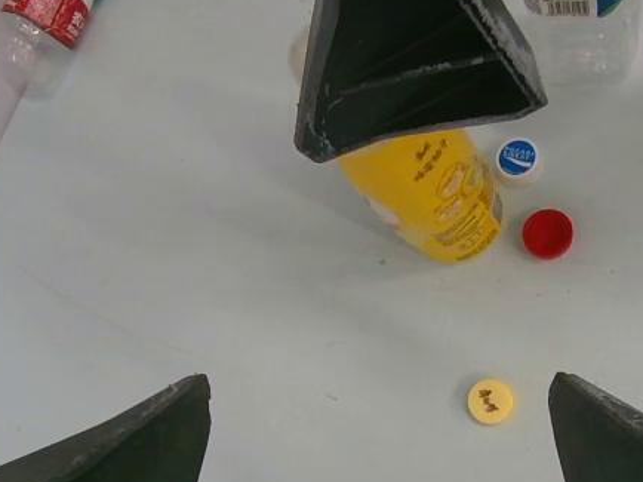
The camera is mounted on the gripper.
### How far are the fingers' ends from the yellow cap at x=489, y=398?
Measured at the fingertips, my distance to the yellow cap at x=489, y=398 is 23.8 centimeters.

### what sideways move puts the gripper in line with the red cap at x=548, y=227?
Seen from the wrist camera, the red cap at x=548, y=227 is offset from the fingertips by 10.9 centimeters right.

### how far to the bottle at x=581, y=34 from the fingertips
The distance separating the bottle at x=581, y=34 from the fingertips is 29.3 centimeters.

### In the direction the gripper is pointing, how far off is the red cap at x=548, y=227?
Looking down the gripper's axis, the fingertips are behind the red cap at x=548, y=227 by 20.7 centimeters.

